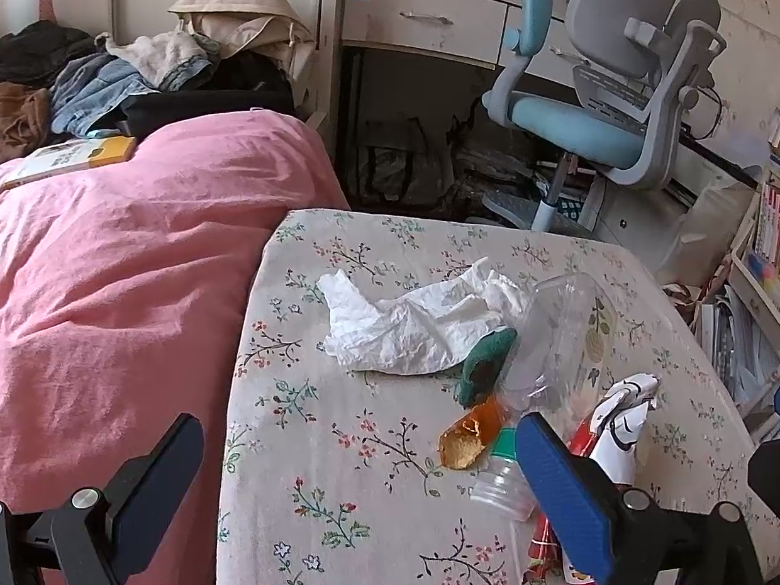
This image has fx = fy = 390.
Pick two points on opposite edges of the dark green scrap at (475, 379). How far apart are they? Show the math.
Actual span ≈ 6.0 cm
Opposite edges: (463, 408), (498, 330)
Apparent span = √((498 - 463)² + (408 - 330)²) = 85 px
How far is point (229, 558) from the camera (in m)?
0.172
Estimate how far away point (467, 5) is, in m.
0.722
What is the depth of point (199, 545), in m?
0.199
